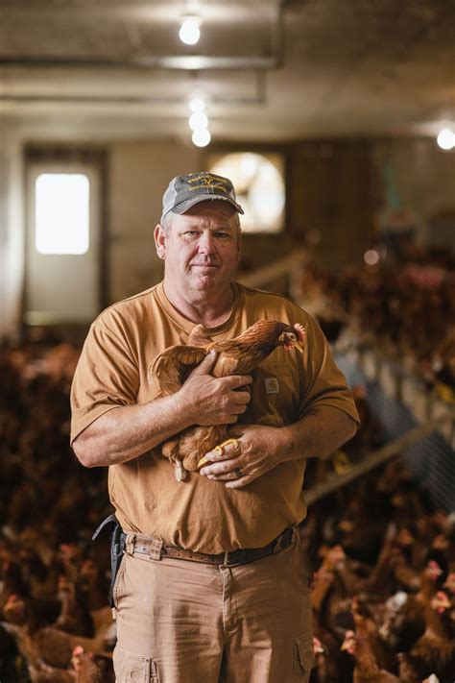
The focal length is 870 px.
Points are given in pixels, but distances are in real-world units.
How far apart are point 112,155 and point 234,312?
10869 millimetres

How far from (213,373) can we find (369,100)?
880 centimetres

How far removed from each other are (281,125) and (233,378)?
10.6 meters

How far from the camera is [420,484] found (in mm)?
5449

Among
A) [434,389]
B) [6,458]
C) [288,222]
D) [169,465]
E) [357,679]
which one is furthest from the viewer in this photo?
[288,222]

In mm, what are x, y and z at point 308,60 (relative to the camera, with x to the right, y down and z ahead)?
(710, -2455, 7621)

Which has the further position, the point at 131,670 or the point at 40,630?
the point at 40,630

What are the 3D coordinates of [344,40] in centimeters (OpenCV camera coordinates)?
(93, -238, 690)

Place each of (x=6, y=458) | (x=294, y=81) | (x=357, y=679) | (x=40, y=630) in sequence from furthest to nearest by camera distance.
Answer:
1. (x=294, y=81)
2. (x=6, y=458)
3. (x=40, y=630)
4. (x=357, y=679)

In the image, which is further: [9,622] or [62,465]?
[62,465]

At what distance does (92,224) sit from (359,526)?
8.92 m

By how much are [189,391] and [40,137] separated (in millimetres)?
11393

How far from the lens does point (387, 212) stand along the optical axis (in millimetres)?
13211

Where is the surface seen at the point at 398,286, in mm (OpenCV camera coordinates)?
(1501, -479, 7621)

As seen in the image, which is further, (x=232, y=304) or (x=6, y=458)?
(x=6, y=458)

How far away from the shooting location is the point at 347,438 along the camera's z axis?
6.42 feet

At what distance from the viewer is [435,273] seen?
8.84 meters

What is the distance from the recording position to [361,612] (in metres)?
3.12

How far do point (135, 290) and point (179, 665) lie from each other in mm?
10370

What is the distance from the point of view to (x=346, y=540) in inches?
173

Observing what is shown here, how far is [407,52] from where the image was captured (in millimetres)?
7320

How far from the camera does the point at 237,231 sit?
6.24 feet

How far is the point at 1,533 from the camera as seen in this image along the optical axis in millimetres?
4801
